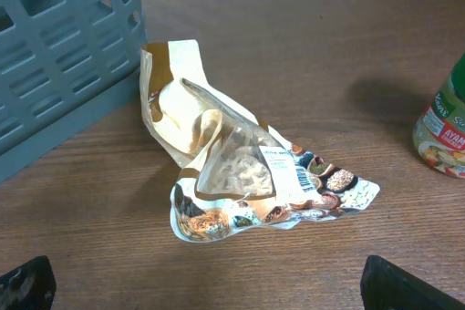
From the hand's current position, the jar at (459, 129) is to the right.
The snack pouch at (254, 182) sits 86 mm from the gripper's fingertips.
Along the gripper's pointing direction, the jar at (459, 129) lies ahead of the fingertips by 113 mm.
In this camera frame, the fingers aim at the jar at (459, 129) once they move up.
